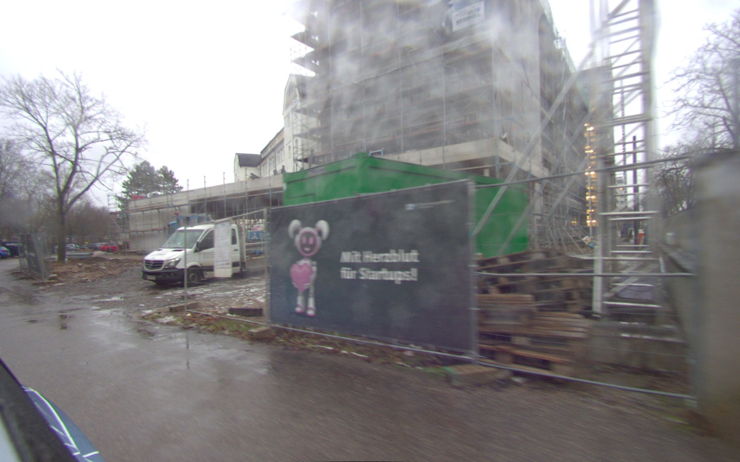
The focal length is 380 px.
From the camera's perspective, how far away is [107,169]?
20.8m

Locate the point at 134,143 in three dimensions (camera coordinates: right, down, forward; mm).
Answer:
(-14331, -5203, 23979)

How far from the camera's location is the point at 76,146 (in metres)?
20.2

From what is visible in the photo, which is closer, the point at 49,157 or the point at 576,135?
the point at 576,135

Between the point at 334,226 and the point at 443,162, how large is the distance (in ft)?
52.4

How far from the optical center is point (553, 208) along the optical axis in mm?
8255

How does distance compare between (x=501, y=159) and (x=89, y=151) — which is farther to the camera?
(x=89, y=151)

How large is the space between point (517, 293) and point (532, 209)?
57.9 inches

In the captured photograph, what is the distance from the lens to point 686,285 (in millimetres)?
5285

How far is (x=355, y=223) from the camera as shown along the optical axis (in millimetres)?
4942

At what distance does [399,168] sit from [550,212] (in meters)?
3.83

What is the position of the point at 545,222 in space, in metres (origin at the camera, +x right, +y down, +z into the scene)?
(3.96, -0.16, 8.40)

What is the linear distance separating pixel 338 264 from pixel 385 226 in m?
0.89

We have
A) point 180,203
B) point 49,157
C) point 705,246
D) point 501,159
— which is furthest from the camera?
point 180,203

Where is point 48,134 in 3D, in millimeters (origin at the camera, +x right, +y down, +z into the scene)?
(-17607, -5150, 21428)

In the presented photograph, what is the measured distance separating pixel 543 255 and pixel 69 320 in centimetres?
925

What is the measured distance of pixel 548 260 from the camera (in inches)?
263

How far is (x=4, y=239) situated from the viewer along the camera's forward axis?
2092 inches

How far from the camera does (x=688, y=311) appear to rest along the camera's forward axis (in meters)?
5.37

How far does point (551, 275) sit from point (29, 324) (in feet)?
31.9

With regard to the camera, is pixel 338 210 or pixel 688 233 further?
pixel 688 233

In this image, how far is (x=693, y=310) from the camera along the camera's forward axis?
4838 mm

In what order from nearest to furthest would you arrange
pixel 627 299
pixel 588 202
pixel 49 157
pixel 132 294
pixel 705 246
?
pixel 705 246 → pixel 627 299 → pixel 132 294 → pixel 49 157 → pixel 588 202
